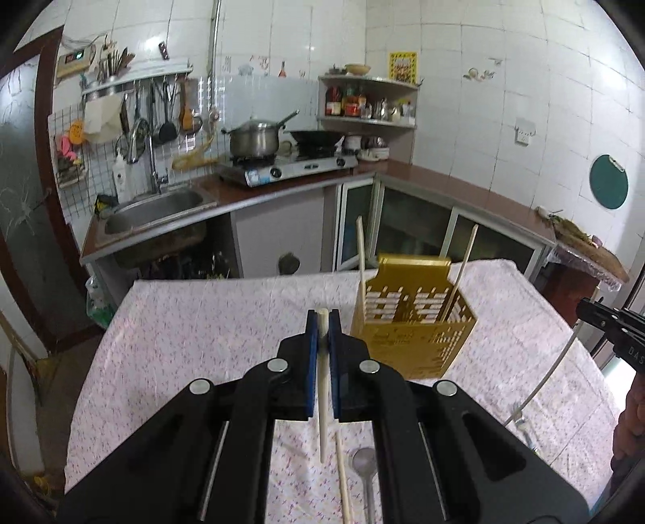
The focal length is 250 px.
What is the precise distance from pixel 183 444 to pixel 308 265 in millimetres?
1462

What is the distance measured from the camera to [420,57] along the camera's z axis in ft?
4.385

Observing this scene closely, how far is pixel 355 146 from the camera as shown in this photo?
1.823 meters

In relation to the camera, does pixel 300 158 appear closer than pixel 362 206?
Yes

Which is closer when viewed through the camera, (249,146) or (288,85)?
(249,146)

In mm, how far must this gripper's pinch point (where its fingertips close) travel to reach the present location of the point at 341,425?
237

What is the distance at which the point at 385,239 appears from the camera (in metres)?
1.637

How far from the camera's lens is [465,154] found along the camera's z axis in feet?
4.783

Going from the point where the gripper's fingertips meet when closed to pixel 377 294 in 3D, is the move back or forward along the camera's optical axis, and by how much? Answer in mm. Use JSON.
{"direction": "forward", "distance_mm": 209}

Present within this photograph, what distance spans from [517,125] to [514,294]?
136.8 cm

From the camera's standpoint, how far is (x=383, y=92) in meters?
1.611

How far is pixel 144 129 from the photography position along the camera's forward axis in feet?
2.720

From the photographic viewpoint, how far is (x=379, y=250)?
5.568ft

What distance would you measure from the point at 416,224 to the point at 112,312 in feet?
5.291

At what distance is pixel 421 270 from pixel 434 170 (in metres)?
1.703

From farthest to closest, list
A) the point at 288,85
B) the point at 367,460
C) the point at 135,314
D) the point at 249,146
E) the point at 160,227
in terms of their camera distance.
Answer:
the point at 288,85
the point at 249,146
the point at 160,227
the point at 135,314
the point at 367,460

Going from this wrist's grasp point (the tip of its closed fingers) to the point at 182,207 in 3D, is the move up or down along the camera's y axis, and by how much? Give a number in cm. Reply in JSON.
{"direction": "up", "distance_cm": 24.6}

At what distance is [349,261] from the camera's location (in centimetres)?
167.6

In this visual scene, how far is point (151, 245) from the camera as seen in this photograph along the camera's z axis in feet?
2.578

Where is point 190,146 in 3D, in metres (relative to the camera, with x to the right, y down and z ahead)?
(-0.723, -0.613, 1.136)

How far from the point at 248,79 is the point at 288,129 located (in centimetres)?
47.2

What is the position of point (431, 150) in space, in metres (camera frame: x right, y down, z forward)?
(0.833, -0.815, 1.644)

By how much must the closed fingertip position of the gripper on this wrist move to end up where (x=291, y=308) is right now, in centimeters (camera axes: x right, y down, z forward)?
(-5.7, 6.0, 32.7)

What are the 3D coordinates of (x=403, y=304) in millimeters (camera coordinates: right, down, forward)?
(120, 69, 348)

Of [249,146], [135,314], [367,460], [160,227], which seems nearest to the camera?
[367,460]

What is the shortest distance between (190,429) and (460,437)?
69mm

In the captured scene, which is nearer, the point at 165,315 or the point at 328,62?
the point at 165,315
